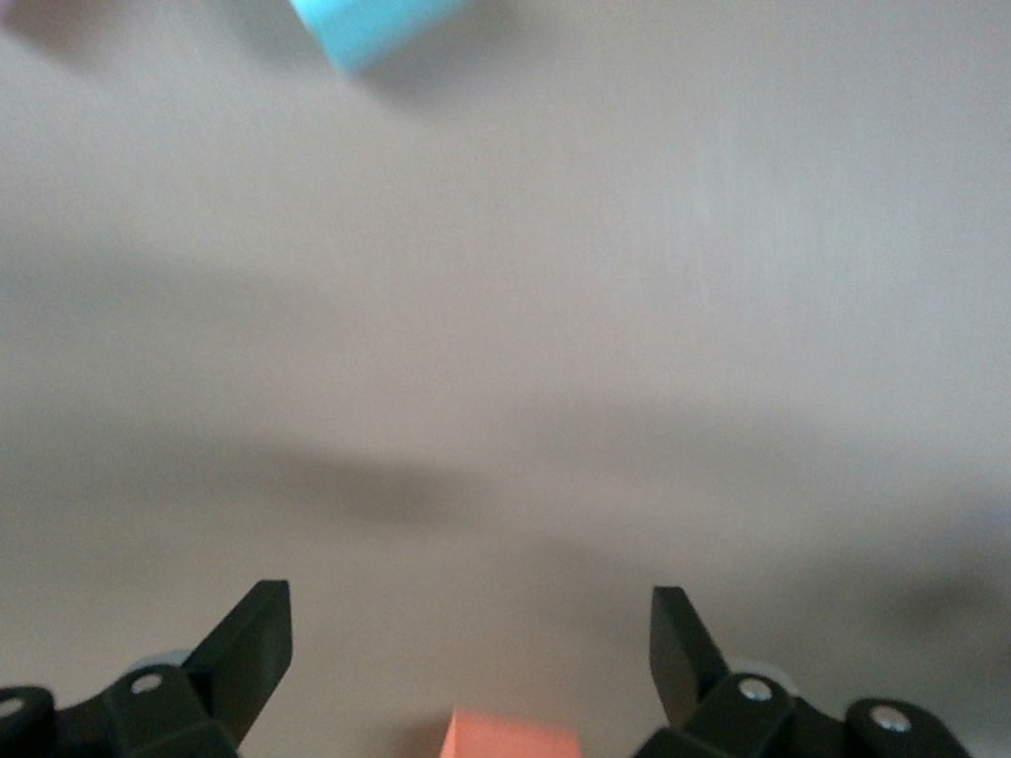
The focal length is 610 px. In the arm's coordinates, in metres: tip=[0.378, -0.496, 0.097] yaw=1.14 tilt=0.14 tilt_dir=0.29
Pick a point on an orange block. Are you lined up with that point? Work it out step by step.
Orange block: pixel (476, 735)
Going straight down, the gripper lands at: (464, 485)
Offset right in the image: about 0.001 m
Offset up in the image: about -0.118 m
Image right, in the arm's axes = (cos(yaw), sin(yaw)) = (cos(1.14), sin(1.14)) = (0.418, 0.909)
Image up, in the arm's axes = (-sin(yaw), cos(yaw)) = (-0.909, 0.418)
Move = offset right * image right + offset up * image up = 0.001 * (0.418, 0.909) + (-0.118) * (-0.909, 0.418) = (0.108, -0.048) m
Goal = tip + move = (0.378, -0.496) + (0.108, -0.048) = (0.486, -0.544) m
Distance to move = sqrt(0.108^2 + (-0.048)^2) = 0.118 m
Lined up (within 0.02 m)? 0.118 >= 0.02, so no
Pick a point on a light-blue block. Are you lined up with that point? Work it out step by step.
Light-blue block: pixel (356, 32)
Going straight down, the gripper lands at: (464, 485)
Offset right in the image: about -0.029 m
Offset up in the image: about 0.167 m
Image right, in the arm's axes = (cos(yaw), sin(yaw)) = (cos(1.14), sin(1.14)) = (0.418, 0.909)
Image up, in the arm's axes = (-sin(yaw), cos(yaw)) = (-0.909, 0.418)
Move = offset right * image right + offset up * image up = -0.029 * (0.418, 0.909) + 0.167 * (-0.909, 0.418) = (-0.164, 0.043) m
Goal = tip + move = (0.378, -0.496) + (-0.164, 0.043) = (0.214, -0.453) m
Distance to move = sqrt((-0.164)^2 + 0.043^2) = 0.170 m
Lined up (within 0.02 m)? 0.170 >= 0.02, so no
